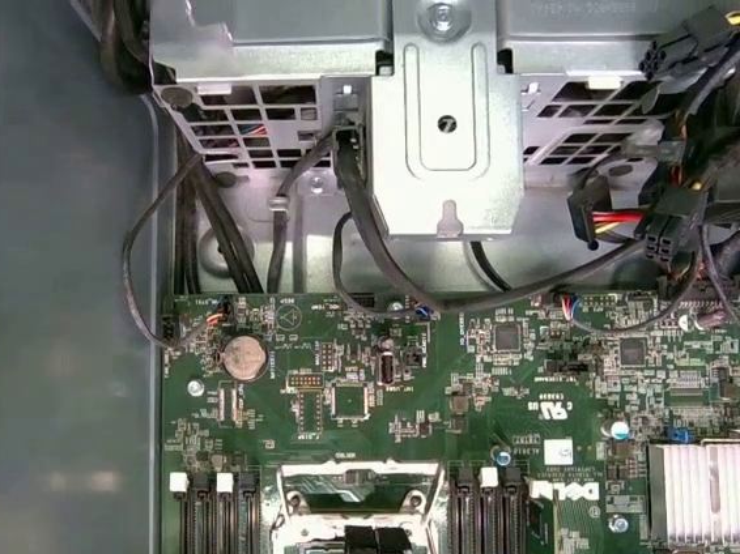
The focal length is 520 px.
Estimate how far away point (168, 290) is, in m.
0.256
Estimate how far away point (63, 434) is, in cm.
16.0
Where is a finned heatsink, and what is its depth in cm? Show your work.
Location: (694, 480)
Endpoints: (694, 446), (694, 544)
Size in the image = 544 − 446 = 98 px
Actual size ≈ 4.3 cm
Distance = focal length × actual size ÷ size in the image = 520 × 4.3 ÷ 98 = 22.8 cm
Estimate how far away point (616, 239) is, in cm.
22.6
